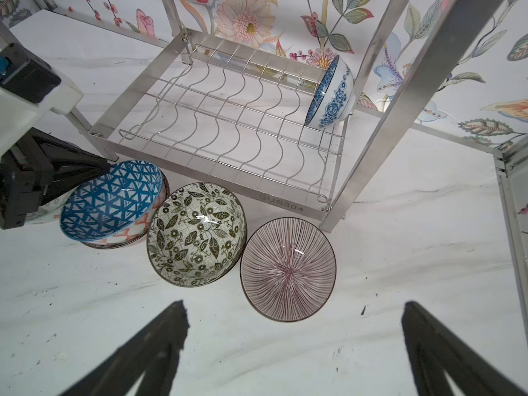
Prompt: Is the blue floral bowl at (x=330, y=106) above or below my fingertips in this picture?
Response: above

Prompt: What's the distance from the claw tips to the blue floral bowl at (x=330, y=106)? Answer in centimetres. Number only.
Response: 30.5

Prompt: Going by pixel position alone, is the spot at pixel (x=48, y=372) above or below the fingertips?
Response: below

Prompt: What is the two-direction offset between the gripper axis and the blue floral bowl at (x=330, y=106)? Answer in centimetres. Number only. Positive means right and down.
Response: [6.3, -3.8]

